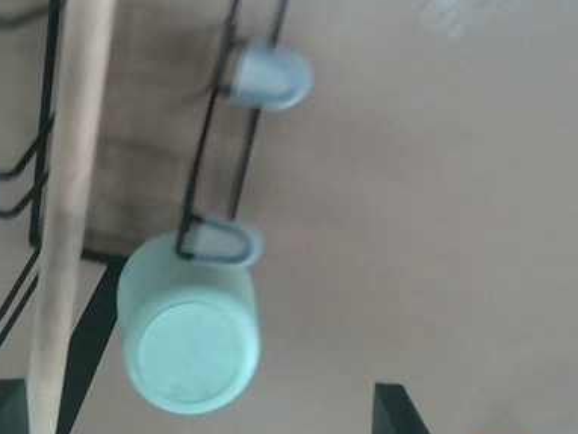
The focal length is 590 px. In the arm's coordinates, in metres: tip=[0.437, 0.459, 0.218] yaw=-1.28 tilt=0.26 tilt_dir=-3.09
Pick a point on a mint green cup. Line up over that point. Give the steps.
Mint green cup: pixel (189, 341)
Going straight down, the gripper lands at: (224, 288)
Gap right in the image ≈ -0.013 m
Gap up in the image ≈ -0.018 m
Image right, in the arm's axes = (cos(yaw), sin(yaw)) = (cos(-1.28), sin(-1.28)) = (0.287, -0.958)
Image up, in the arm's axes = (-sin(yaw), cos(yaw)) = (0.958, 0.287)
Move = gap right × image right + gap up × image up = -0.013 × (0.287, -0.958) + (-0.018) × (0.958, 0.287) = (-0.021, 0.007) m
New position = tip + move = (0.437, 0.459) + (-0.021, 0.007) = (0.416, 0.466) m
Distance to move = √((-0.021)² + 0.007²) = 0.022 m
Lined up before the move (within 0.02 m)? 0.022 ≥ 0.02, so no
